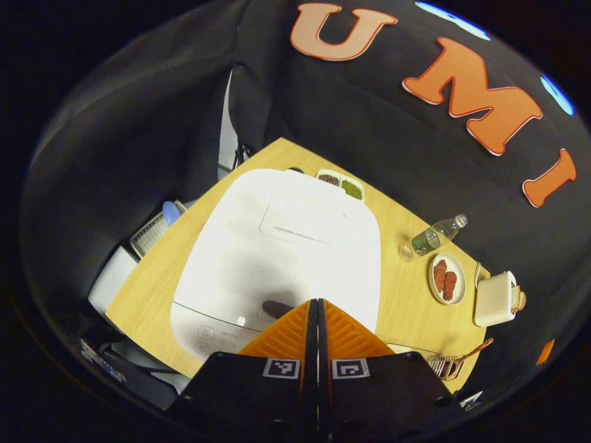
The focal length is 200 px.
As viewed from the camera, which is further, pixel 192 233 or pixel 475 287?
pixel 475 287

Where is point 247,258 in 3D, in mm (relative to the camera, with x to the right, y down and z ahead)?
(-53, 46, 210)

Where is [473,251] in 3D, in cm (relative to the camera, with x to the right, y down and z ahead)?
(71.7, 13.7, 54.4)

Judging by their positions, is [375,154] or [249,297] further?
[375,154]

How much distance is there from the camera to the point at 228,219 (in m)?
0.23

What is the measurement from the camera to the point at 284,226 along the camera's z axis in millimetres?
248

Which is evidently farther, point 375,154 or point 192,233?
point 375,154

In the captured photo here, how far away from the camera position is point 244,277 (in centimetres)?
19.6

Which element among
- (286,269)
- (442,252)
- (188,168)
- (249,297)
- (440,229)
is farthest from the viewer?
(188,168)

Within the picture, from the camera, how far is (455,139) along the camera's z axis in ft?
1.21

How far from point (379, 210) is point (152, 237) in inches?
44.55

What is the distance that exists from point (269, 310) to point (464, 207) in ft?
2.21

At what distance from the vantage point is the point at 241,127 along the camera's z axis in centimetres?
87.4

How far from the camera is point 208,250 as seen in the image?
0.661ft

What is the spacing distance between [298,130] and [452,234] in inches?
26.81

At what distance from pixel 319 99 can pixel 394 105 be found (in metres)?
0.26

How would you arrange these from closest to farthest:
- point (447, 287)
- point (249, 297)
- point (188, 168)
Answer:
point (249, 297) < point (447, 287) < point (188, 168)

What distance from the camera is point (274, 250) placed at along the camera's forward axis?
0.23 m

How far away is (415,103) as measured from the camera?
374 millimetres

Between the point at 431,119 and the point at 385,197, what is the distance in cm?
35.5

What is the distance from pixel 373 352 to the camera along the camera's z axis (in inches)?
2.81

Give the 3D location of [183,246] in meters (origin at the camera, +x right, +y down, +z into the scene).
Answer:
(-0.253, 0.062, 0.390)

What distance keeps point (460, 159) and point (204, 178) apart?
1.23m
